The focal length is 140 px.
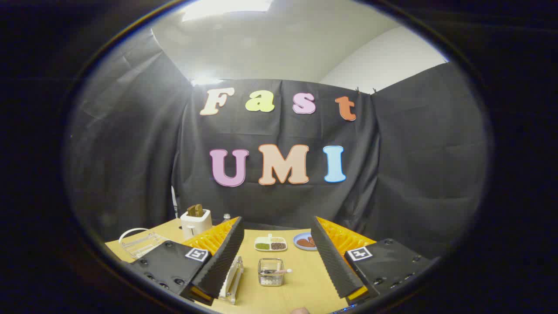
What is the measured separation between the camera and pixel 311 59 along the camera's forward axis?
193.3 centimetres

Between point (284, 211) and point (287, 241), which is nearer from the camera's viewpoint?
point (287, 241)

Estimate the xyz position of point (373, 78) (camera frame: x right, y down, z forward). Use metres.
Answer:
(1.139, -1.191, 1.166)

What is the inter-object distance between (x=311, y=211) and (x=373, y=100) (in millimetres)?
1400

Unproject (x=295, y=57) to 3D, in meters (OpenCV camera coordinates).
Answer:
(0.258, -2.182, 1.883)

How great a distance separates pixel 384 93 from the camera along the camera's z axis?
0.96m

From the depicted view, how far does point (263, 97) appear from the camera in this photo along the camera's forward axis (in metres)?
1.11

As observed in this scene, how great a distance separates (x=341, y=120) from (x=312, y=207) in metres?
0.86

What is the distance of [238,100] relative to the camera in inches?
42.89

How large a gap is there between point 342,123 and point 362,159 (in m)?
0.40

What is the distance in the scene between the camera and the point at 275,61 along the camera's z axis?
1.96 m

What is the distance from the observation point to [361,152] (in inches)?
40.85

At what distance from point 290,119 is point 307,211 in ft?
2.67

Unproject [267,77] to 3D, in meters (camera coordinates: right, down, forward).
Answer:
(-0.287, -2.000, 2.409)

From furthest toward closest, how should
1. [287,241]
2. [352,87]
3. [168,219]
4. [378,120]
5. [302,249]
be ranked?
1. [352,87]
2. [378,120]
3. [168,219]
4. [287,241]
5. [302,249]

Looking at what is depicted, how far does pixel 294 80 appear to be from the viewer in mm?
1167

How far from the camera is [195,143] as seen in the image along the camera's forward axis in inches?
39.48

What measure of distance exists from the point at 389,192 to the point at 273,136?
3.415 feet

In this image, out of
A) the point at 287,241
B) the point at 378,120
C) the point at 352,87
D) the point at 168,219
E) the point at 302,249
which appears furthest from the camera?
the point at 352,87

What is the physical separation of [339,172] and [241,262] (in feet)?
3.05

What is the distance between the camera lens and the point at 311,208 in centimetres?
96.2

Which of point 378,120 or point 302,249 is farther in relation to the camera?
point 378,120

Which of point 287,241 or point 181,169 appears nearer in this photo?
point 287,241
